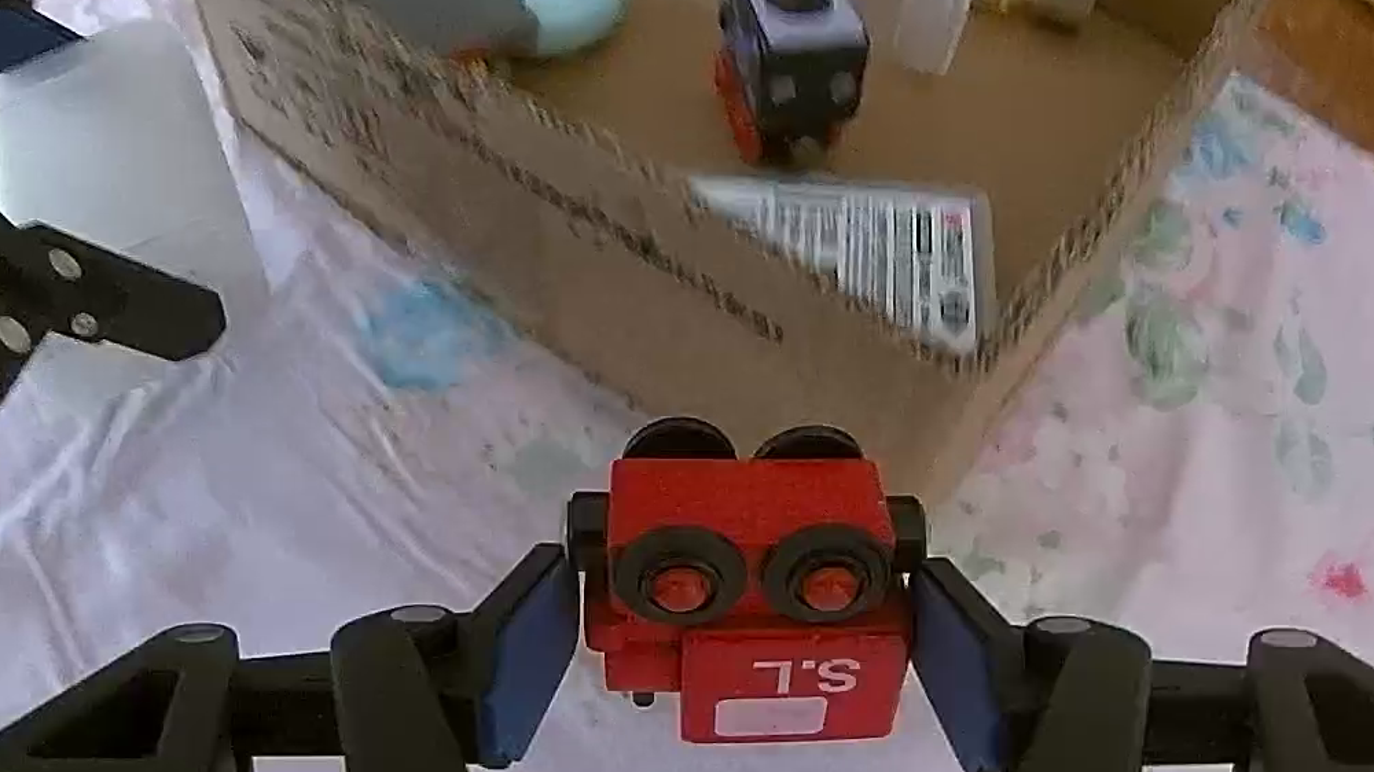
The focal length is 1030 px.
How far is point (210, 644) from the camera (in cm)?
8.6
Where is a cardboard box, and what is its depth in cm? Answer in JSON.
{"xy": [546, 179], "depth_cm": 19.9}
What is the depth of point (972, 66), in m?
0.320
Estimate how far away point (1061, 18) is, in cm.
32.5
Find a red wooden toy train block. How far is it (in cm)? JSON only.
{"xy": [752, 587], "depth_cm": 12.4}
